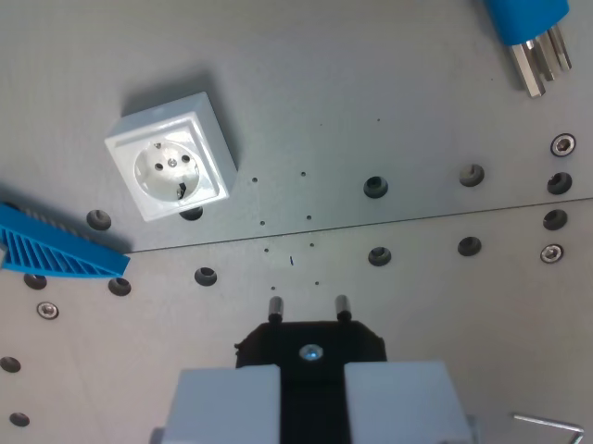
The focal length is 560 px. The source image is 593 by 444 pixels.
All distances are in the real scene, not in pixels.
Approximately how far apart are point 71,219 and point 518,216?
0.345 metres

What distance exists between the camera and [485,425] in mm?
537

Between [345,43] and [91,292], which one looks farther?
[91,292]

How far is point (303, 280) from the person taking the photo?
458 millimetres

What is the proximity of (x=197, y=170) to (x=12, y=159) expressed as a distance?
0.499 feet

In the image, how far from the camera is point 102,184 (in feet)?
1.370

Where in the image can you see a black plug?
(310, 347)

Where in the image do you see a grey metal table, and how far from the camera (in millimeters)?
(398, 111), 393 millimeters

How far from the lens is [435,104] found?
0.391 metres

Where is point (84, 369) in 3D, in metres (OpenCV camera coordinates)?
(-0.191, 0.133, 0.501)

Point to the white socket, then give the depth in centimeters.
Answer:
(171, 166), 37.6 centimeters

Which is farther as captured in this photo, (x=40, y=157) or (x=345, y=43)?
(x=40, y=157)

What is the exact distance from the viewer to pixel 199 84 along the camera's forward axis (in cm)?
38.3

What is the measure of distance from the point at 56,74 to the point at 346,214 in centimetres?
22.8

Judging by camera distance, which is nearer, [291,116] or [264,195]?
[291,116]

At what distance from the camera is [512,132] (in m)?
0.401

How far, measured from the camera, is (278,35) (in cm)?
36.8

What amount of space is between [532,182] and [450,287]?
0.106 metres

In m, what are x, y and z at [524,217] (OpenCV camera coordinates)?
(0.176, -0.003, 0.432)

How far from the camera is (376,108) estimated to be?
0.391 meters
